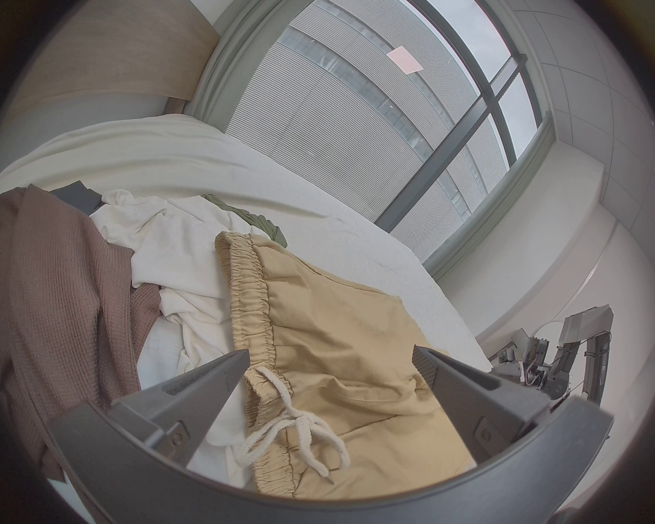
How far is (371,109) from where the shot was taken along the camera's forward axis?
0.92 meters

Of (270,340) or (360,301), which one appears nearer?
(270,340)

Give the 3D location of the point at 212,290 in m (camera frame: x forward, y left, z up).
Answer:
(0.133, 0.098, -0.024)

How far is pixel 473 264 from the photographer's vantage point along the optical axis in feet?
5.36

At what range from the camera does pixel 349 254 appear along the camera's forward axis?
503 millimetres

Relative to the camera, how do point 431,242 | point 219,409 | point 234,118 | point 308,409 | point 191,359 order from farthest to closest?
1. point 431,242
2. point 234,118
3. point 308,409
4. point 191,359
5. point 219,409

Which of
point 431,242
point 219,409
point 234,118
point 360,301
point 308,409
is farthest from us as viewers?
point 431,242

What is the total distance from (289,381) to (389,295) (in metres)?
0.40

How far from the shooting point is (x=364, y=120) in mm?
961

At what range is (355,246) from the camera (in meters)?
0.59

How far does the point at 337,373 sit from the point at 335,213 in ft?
2.31

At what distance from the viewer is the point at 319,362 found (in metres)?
0.13

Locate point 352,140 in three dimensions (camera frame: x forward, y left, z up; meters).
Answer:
(1.034, -0.172, 0.816)

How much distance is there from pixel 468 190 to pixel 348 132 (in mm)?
1264

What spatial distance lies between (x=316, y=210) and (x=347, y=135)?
79.2 cm

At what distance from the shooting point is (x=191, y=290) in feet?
0.40

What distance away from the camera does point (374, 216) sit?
4.831 feet

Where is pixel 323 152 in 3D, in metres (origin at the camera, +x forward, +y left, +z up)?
(1.048, 0.024, 0.722)

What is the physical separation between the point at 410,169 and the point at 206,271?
1561mm

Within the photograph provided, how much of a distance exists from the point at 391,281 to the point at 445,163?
1213mm

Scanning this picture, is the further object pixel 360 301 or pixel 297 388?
pixel 360 301

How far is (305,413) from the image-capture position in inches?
4.01
